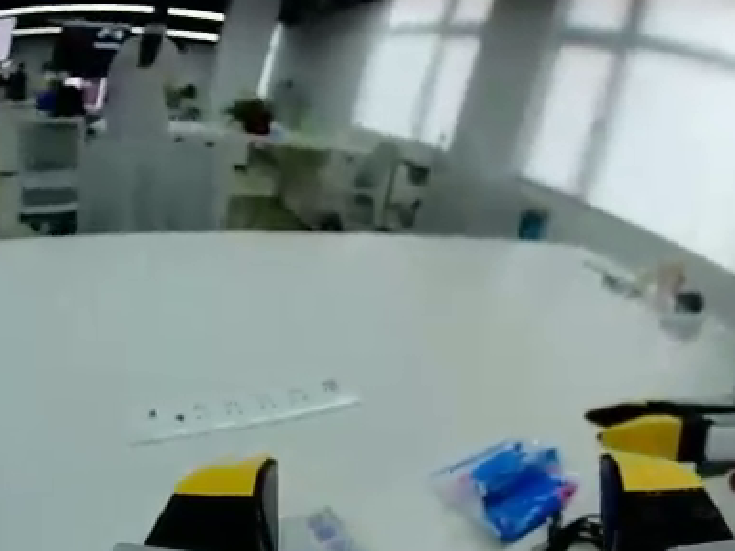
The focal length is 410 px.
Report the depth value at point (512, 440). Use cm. 46.3 centimeters
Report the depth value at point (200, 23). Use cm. 468.9 centimeters
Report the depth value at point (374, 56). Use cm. 397.4 centimeters
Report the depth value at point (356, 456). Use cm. 40.7 centimeters
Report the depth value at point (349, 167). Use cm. 313.2 centimeters
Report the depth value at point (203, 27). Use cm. 473.8 centimeters
